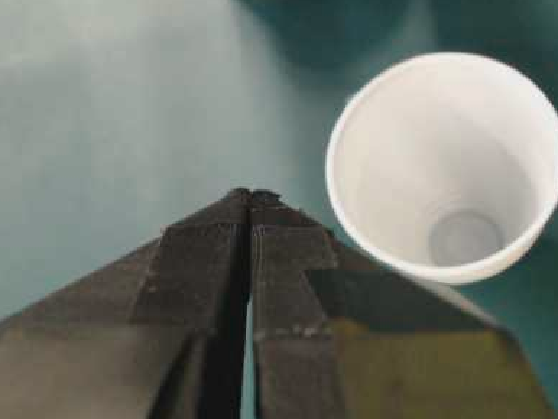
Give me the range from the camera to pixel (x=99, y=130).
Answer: Maybe 42.9cm.
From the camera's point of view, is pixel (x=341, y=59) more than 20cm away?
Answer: yes
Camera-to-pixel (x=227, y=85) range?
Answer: It's about 41.8cm away.
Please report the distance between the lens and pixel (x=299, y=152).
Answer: It's 39.2cm away.
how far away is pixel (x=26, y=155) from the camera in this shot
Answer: Estimated at 43.5cm.
